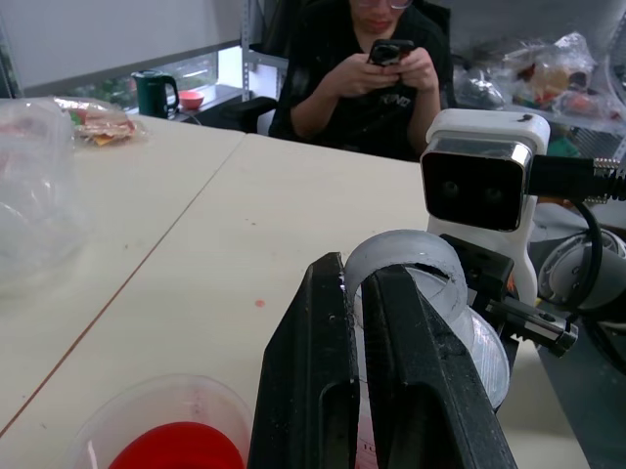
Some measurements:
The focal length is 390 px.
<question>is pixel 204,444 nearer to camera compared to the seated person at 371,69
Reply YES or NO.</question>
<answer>YES</answer>
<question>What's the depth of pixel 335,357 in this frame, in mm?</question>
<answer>63 mm</answer>
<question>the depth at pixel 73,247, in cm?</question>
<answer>36.6 cm</answer>
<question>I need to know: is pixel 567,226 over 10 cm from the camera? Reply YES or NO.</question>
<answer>YES</answer>
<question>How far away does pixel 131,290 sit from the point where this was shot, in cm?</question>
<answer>33.8 cm</answer>
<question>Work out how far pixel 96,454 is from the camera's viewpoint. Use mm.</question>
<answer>169 mm</answer>
